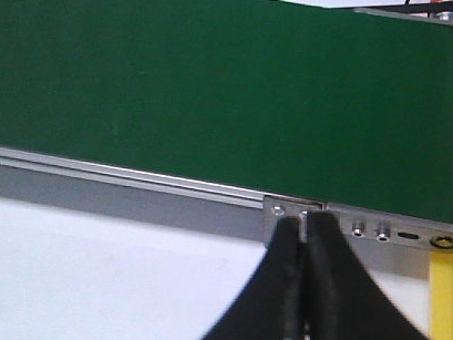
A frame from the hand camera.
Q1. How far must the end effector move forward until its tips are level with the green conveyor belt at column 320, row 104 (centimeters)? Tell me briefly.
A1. 21.5 cm along the approach axis.

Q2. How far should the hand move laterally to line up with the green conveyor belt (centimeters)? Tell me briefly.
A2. Should be 1.0 cm right.

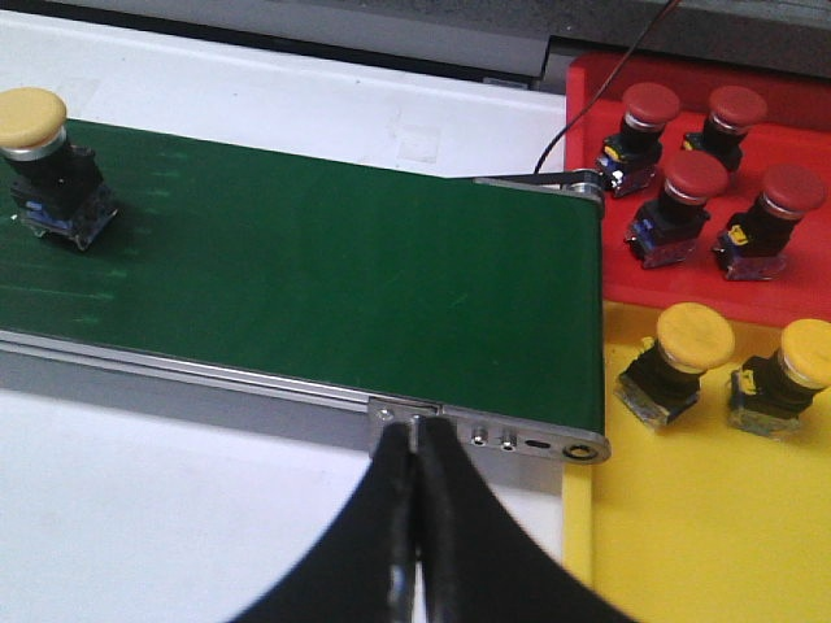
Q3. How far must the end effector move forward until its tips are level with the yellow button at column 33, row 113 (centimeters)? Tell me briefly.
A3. 20.9 cm along the approach axis.

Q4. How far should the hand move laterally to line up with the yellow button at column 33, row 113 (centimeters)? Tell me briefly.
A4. Should be 17.5 cm left.

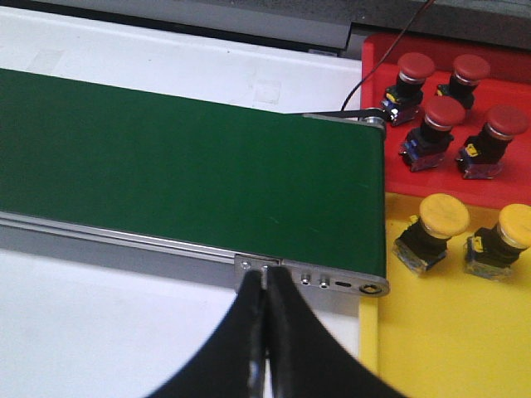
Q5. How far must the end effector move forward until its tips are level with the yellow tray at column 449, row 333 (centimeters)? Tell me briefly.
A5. 17.2 cm along the approach axis.

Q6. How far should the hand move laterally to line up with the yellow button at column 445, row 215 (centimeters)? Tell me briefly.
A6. Should be 13.8 cm right.

